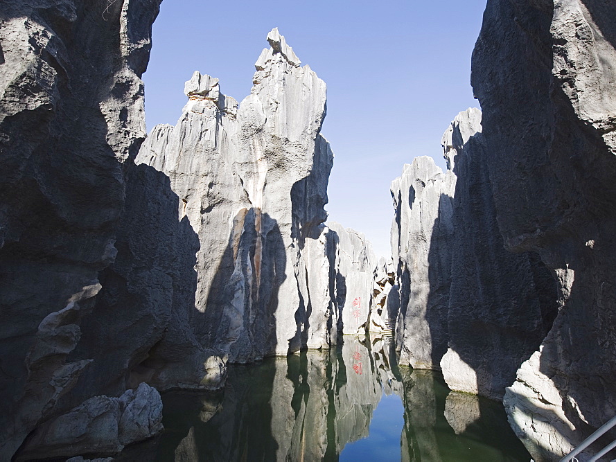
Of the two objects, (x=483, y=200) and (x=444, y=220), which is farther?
(x=444, y=220)

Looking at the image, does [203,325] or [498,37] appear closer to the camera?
[498,37]

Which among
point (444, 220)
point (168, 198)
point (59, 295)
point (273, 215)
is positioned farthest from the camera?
point (273, 215)

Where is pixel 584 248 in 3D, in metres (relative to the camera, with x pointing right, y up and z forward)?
(3.63, -0.23, 5.02)

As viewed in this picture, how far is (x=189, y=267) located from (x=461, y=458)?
26.0 feet

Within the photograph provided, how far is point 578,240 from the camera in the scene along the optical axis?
522cm

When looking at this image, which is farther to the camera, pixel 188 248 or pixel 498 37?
pixel 188 248

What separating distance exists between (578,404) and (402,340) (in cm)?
1056

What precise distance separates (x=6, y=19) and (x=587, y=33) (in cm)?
638

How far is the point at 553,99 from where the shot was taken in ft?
15.2

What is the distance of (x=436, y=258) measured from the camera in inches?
539

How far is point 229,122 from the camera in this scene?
19.2 m

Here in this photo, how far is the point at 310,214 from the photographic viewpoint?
65.3 feet

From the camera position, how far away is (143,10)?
706 centimetres

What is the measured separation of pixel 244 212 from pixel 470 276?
9070mm

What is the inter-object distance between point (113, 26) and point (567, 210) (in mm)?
7426

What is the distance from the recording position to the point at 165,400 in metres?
8.90

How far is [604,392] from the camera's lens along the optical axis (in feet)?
15.3

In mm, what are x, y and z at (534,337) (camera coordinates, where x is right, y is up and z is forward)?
(4792, -2255, 8103)

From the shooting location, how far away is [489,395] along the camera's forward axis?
883 cm

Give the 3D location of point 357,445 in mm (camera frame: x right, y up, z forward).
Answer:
(873, -3796, 6875)

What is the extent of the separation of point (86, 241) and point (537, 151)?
7216mm

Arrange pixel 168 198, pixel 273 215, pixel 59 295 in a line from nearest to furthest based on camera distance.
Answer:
pixel 59 295 < pixel 168 198 < pixel 273 215
